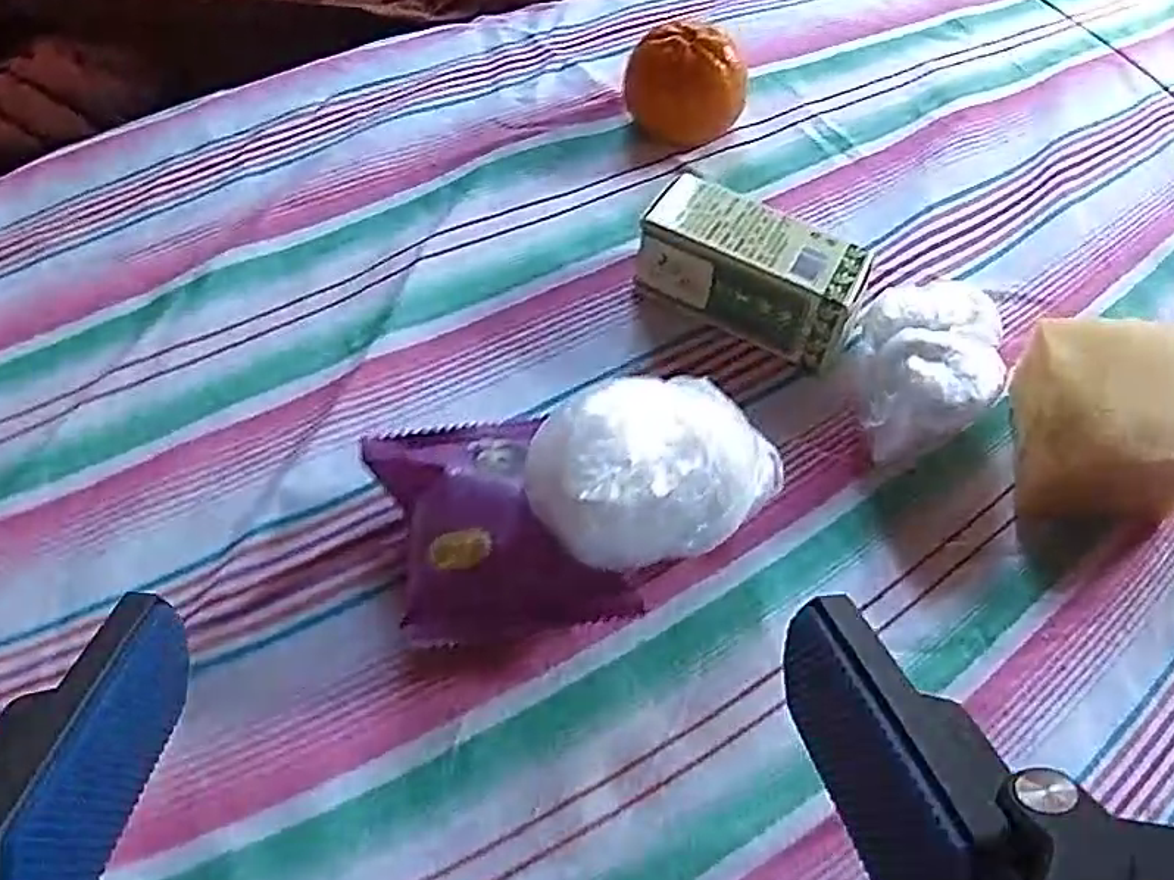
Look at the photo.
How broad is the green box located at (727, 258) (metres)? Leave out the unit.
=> 0.042
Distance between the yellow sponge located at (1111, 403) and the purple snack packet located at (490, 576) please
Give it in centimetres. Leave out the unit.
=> 18.6
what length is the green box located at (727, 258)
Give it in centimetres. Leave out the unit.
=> 7.1
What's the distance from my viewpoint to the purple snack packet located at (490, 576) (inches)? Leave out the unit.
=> 8.0
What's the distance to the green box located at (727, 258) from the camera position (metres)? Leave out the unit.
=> 0.268
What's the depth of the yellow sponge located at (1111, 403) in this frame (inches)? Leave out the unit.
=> 8.6
